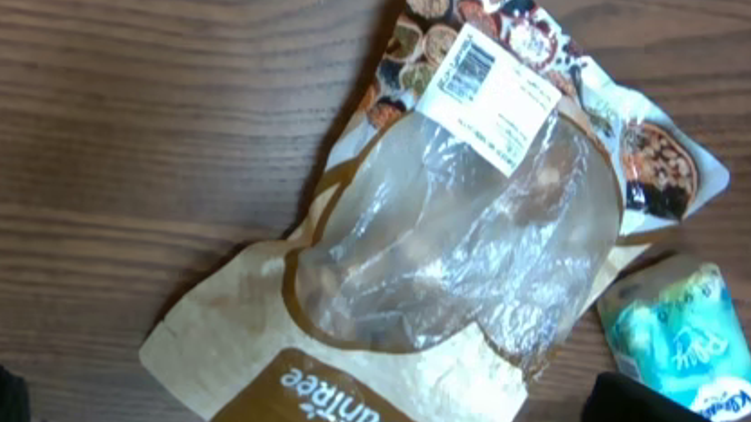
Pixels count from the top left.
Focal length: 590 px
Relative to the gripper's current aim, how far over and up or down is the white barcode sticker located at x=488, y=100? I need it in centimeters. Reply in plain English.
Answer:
Move 7.1 centimeters right and 0.6 centimeters up.
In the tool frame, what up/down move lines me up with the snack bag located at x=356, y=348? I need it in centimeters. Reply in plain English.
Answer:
It's 8.0 centimeters down.
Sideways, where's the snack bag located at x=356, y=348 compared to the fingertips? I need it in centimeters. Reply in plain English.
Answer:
Probably 2.2 centimeters right.
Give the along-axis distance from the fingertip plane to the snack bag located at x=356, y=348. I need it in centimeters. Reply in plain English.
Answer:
The snack bag located at x=356, y=348: 10.4 centimeters.
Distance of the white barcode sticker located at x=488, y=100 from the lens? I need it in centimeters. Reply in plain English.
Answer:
Estimated at 22.1 centimeters.
